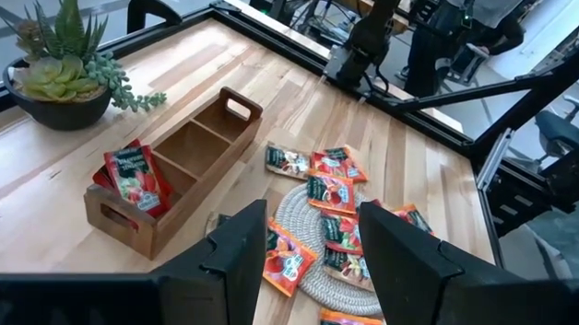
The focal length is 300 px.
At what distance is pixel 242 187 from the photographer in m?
0.41

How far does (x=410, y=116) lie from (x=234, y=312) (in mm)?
747

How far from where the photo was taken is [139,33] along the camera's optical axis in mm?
536

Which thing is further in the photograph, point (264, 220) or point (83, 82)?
point (83, 82)

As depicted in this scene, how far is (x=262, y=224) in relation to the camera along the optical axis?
89mm

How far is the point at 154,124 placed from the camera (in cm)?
42.7

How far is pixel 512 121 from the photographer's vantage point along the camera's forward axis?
653 millimetres

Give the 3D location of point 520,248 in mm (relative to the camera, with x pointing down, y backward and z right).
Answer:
(610, -2079, 1643)

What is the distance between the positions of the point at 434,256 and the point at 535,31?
5.20 metres

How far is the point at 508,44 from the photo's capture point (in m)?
2.81

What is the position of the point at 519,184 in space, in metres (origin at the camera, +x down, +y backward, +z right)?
(0.054, -0.714, 0.561)

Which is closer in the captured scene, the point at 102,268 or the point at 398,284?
the point at 398,284

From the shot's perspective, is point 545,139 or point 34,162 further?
point 545,139

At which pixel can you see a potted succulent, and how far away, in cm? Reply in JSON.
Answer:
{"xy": [59, 71], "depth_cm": 32.1}

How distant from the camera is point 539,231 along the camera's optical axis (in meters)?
2.21

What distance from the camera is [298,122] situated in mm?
563

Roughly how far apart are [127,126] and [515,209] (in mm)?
887

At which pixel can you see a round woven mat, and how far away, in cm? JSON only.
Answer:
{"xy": [320, 272], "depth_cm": 35.7}

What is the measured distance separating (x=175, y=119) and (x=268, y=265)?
10.24 inches
